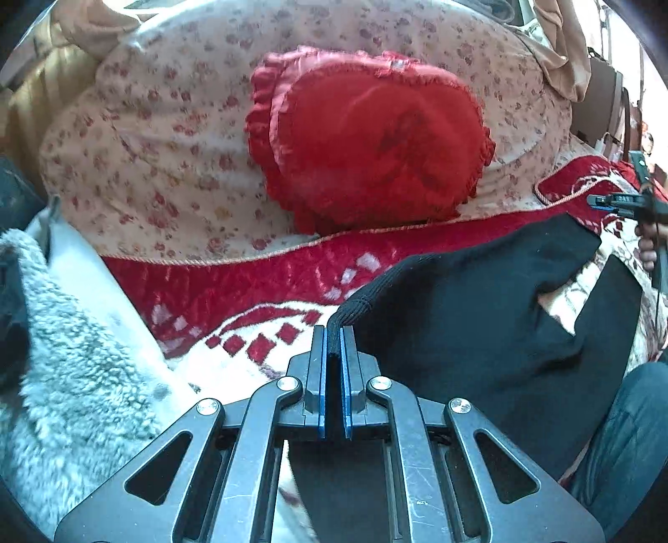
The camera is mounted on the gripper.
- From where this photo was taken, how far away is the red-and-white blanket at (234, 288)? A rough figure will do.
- Approx. 30 cm
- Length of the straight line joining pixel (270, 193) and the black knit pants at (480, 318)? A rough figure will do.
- Approx. 33 cm
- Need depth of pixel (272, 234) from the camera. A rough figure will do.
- Approx. 43 cm
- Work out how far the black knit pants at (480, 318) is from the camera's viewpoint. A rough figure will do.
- Approx. 21 cm
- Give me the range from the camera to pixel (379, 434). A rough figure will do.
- Approx. 6 cm
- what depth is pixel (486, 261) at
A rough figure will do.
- Approx. 27 cm
